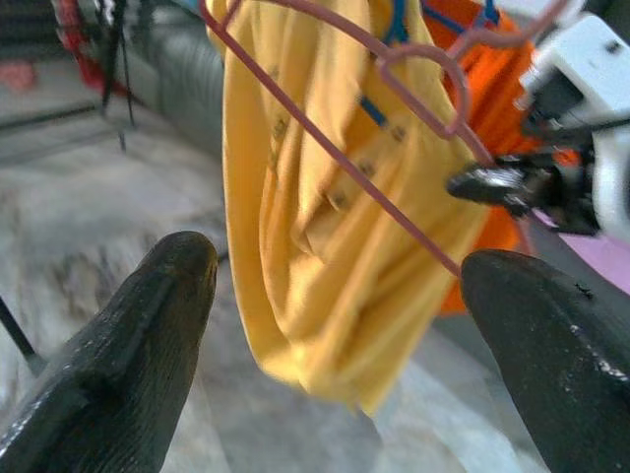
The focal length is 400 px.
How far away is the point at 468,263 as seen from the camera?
9.8 centimetres

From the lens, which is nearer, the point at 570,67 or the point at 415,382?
the point at 570,67

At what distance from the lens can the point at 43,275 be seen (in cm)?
89.9

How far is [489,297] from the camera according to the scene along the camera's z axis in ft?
0.283

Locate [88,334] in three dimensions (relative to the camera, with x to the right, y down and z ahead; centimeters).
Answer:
(-3.6, 1.5, 6.2)

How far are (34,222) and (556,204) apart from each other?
112.3cm

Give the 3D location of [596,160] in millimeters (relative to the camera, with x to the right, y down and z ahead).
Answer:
(151, -41, 216)

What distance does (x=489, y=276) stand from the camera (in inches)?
3.39

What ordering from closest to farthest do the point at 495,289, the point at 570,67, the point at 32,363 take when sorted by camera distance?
1. the point at 495,289
2. the point at 570,67
3. the point at 32,363

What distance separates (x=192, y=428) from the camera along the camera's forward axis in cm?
74.2

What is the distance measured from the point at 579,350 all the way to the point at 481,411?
0.968m

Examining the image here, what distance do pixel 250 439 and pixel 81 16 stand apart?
50.77 inches

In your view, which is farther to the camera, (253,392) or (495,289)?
(253,392)

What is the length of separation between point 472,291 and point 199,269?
6.2 centimetres

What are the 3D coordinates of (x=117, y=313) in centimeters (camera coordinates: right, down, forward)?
(-3.2, 1.3, 6.5)

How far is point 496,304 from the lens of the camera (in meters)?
0.084

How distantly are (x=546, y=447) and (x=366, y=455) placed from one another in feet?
2.662

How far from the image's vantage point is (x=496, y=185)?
0.871 feet

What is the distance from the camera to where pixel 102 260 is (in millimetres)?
953

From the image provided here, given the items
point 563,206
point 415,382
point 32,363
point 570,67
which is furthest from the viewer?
point 415,382

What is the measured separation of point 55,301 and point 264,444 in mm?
544

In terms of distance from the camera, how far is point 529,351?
7.6cm
